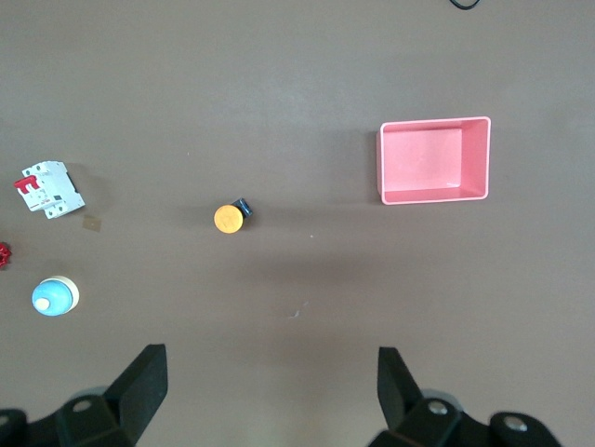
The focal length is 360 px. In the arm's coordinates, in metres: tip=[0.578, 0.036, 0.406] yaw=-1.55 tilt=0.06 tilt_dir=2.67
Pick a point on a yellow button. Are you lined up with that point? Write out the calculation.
Yellow button: at (230, 218)
Where the gripper would land: (297, 218)
Gap right in the image ≈ -0.090 m
Gap up in the image ≈ 0.014 m
Image right, in the arm's axes = (cos(yaw), sin(yaw)) = (cos(-1.55), sin(-1.55)) = (0.021, -1.000)
Image up, in the arm's axes = (-sin(yaw), cos(yaw)) = (1.000, 0.021)
Move = gap right * image right + gap up * image up = -0.090 * (0.021, -1.000) + 0.014 * (1.000, 0.021) = (0.012, 0.090) m
Target = tip + move = (0.578, 0.036) + (0.012, 0.090) = (0.590, 0.126) m
Distance to move = sqrt(0.012^2 + 0.090^2) = 0.091 m
Lined up (within 0.02 m)? 0.091 >= 0.02, so no
